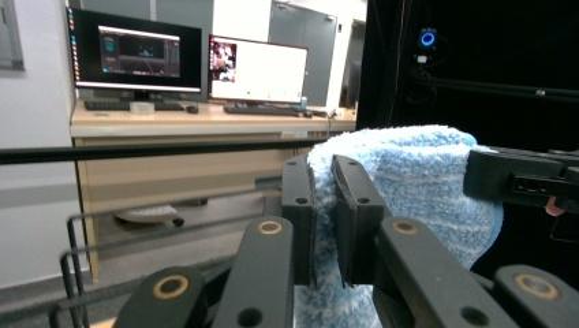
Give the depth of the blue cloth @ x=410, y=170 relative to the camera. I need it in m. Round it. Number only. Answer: 0.13
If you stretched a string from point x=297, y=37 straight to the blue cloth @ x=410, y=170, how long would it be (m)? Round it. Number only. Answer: 4.77
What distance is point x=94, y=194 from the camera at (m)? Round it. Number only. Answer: 1.26
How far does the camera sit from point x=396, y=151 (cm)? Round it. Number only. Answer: 13
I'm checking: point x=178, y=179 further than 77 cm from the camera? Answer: Yes
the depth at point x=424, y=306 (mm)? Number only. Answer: 51
